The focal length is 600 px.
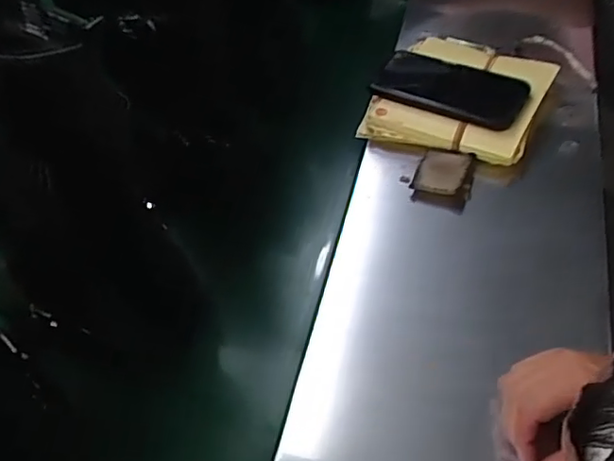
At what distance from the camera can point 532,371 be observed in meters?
0.439

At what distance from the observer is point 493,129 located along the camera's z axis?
63.9cm

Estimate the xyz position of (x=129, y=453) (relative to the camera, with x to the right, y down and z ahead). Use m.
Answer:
(-0.185, 0.233, 0.627)

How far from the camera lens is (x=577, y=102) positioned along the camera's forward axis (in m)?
0.720

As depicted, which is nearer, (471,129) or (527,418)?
(527,418)

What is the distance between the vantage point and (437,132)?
0.658 m

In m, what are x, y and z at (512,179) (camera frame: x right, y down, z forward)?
(0.221, -0.055, 0.644)

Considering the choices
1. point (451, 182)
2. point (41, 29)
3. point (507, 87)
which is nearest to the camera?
point (41, 29)

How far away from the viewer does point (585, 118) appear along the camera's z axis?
0.726m

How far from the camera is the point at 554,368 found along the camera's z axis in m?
0.430

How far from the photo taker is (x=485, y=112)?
0.651 meters

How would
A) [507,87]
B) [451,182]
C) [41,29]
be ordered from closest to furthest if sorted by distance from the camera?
1. [41,29]
2. [451,182]
3. [507,87]

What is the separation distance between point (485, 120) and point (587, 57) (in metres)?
0.557

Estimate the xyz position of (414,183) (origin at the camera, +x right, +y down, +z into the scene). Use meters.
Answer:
(0.111, -0.049, 0.624)

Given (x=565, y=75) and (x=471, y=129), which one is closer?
(x=471, y=129)

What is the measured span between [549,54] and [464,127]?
18.5 cm

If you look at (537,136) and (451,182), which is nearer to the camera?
(451,182)

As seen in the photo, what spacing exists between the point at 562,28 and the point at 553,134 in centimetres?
39.9

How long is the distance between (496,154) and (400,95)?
130mm

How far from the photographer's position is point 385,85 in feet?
2.251

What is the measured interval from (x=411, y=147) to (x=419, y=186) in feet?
0.227

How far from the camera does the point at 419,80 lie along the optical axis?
26.76 inches

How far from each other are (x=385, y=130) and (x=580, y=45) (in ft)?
1.920
